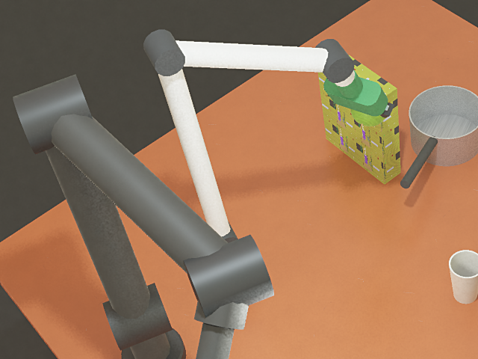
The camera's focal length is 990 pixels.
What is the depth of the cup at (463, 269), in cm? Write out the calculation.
Physical size: about 11.2 cm
Opposite edges: (463, 250), (463, 303)
Size in the image = 303 - 250 = 53 px
Distance = focal length * physical size / size in the image = 990 * 11.2 / 53 = 209.2 cm
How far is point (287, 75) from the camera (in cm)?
254.2
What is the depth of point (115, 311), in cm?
188.1
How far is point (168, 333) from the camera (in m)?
2.041
